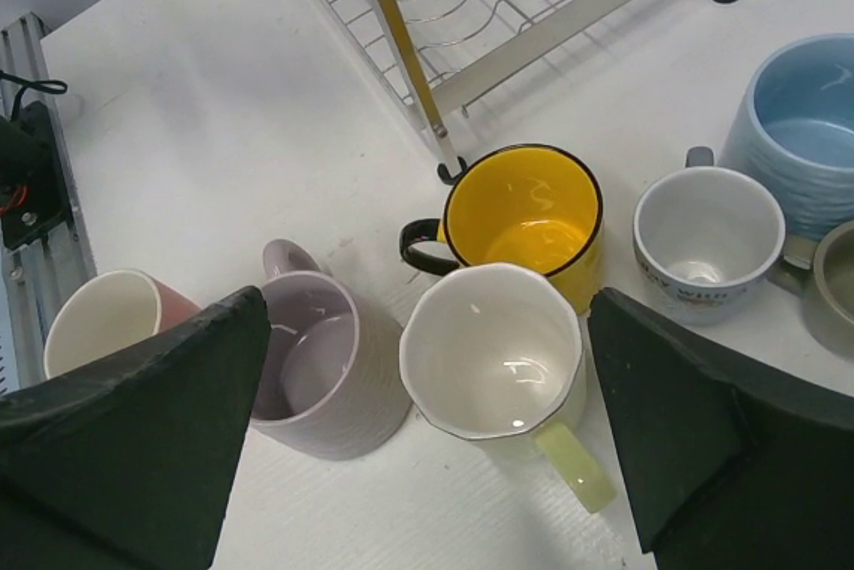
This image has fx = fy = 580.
Question: If a laser pointer held at the pink mug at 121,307 put its dot on the grey-green cup at 848,277, in which direction across the image was it shining, right or left?
A) right
B) left
Answer: A

Question: Sweeping your eyes across the image from left to right, which do you reach first, the pink mug or the grey-green cup at 848,277?
A) the pink mug
B) the grey-green cup
Answer: A

Question: If the left and right halves of the photo were swapped, would the grey-blue cup at 823,123 end up in the left half?
A) yes
B) no
Answer: A

